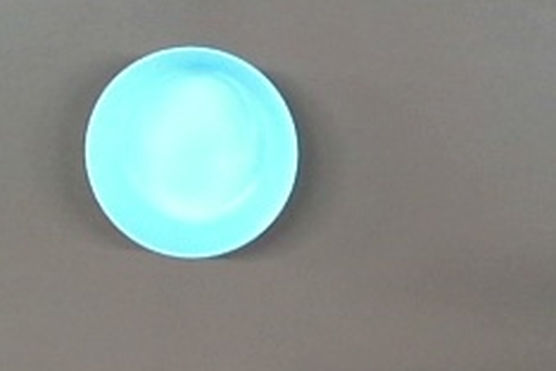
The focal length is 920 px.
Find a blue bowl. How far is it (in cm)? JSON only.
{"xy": [188, 155], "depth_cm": 56.1}
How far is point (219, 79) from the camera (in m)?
0.546
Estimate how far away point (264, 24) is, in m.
0.546
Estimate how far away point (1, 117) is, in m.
0.558
